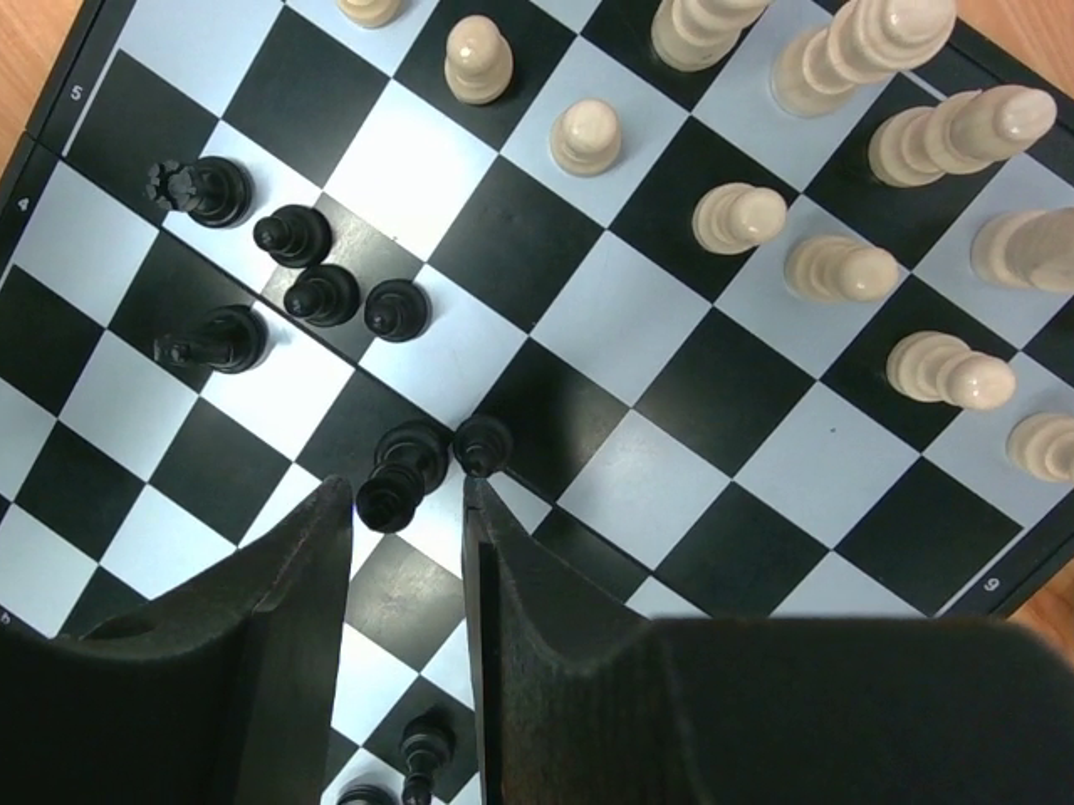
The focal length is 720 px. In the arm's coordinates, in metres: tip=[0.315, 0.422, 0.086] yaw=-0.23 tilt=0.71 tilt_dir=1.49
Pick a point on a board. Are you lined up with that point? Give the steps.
Board: at (750, 490)
Where the gripper would land if it went straight down: (406, 492)
Error right in the image ≈ 0.081 m
Error up in the image ≈ -0.009 m
Image right, in the arm's axes = (cos(yaw), sin(yaw)) = (cos(-0.23), sin(-0.23)) = (0.974, -0.228)
Image up, in the arm's axes = (-sin(yaw), cos(yaw)) = (0.228, 0.974)
Move = error right × image right + error up × image up = 0.081 × (0.974, -0.228) + (-0.009) × (0.228, 0.974) = (0.077, -0.027) m
New position = tip + move = (0.315, 0.422) + (0.077, -0.027) = (0.392, 0.395) m
Length of the move = √(0.077² + (-0.027)²) = 0.082 m
Lined up (within 0.02 m)? 0.082 ≥ 0.02, so no
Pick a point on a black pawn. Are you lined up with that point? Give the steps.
Black pawn: at (291, 233)
Where the gripper would land if it went straight down: (406, 492)
Error right in the image ≈ -0.031 m
Error up in the image ≈ 0.054 m
Image right, in the arm's axes = (cos(yaw), sin(yaw)) = (cos(-0.23), sin(-0.23)) = (0.974, -0.228)
Image up, in the arm's axes = (-sin(yaw), cos(yaw)) = (0.228, 0.974)
Move = error right × image right + error up × image up = -0.031 × (0.974, -0.228) + 0.054 × (0.228, 0.974) = (-0.018, 0.060) m
New position = tip + move = (0.315, 0.422) + (-0.018, 0.060) = (0.297, 0.482) m
Length of the move = √((-0.018)² + 0.060²) = 0.063 m
Lined up (within 0.02 m)? 0.063 ≥ 0.02, so no
